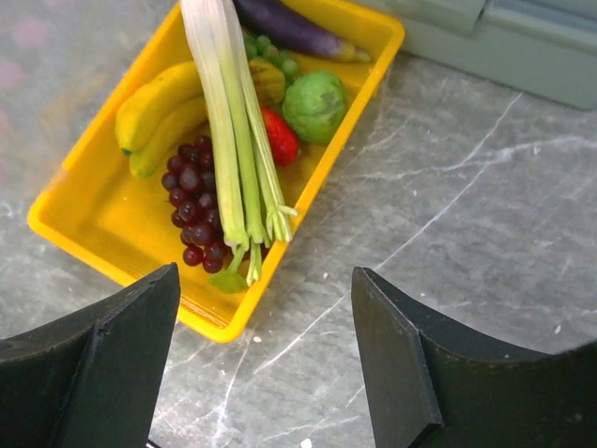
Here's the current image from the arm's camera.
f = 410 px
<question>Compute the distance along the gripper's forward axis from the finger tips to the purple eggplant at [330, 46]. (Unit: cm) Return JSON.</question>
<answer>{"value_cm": 37}</answer>
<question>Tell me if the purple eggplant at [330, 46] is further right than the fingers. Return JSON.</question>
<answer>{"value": true}</answer>
